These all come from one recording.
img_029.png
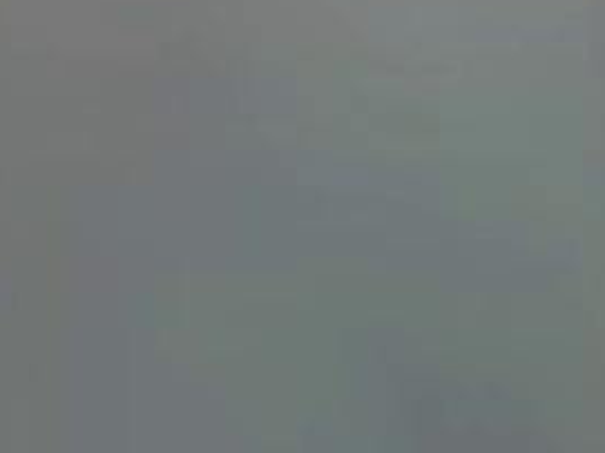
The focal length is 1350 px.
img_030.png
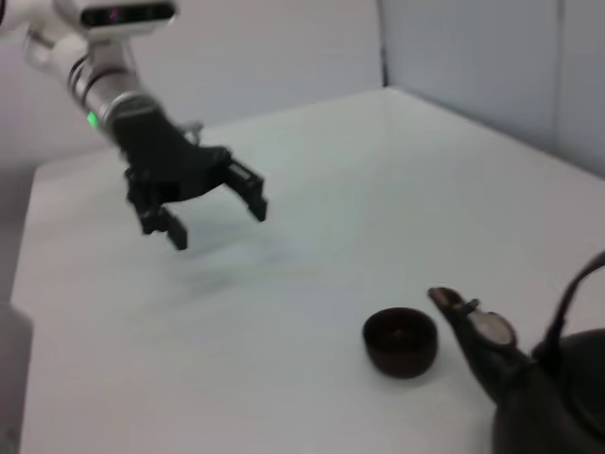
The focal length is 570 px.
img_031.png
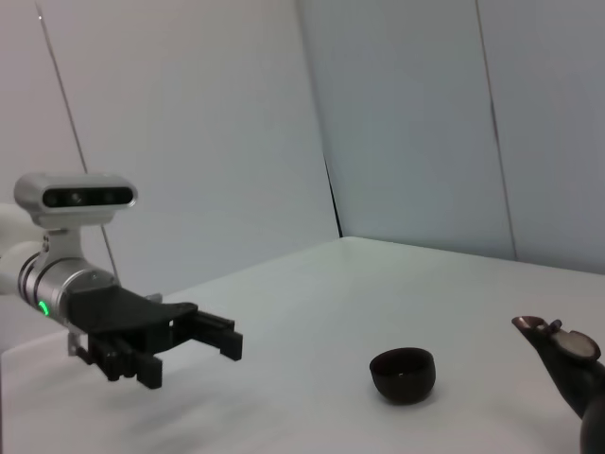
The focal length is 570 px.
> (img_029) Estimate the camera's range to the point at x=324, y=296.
50 cm
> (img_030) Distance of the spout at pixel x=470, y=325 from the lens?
29 cm
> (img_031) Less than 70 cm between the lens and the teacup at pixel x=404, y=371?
yep
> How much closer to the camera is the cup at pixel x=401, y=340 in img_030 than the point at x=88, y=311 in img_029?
13 cm
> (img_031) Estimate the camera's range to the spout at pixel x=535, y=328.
30 cm
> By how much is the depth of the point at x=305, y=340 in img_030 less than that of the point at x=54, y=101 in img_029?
10 cm
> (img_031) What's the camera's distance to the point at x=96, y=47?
84 cm
